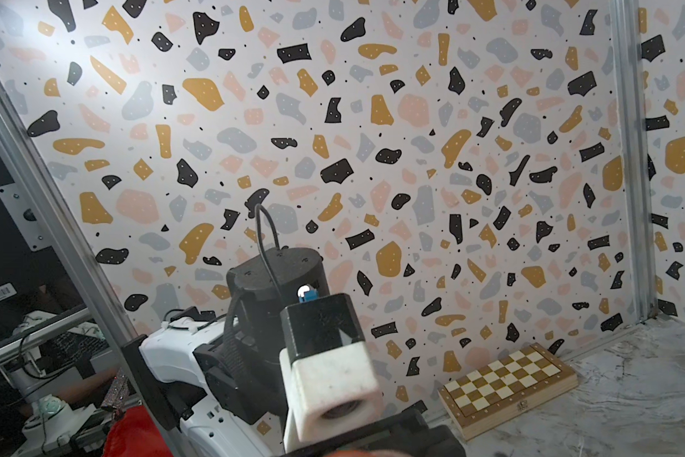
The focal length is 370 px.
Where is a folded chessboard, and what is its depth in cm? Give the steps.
Location: (506, 381)
Edges: (450, 414), (560, 361)
Span in the image = √((560 - 450)² + (414 - 361)²) = 122 px
Physical span ≈ 24.0 cm
Depth = focal length · physical span / span in the image = 370 · 24.0 / 122 = 72.8 cm
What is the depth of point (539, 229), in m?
0.78
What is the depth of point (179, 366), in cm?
37.5
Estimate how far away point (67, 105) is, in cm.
56.4
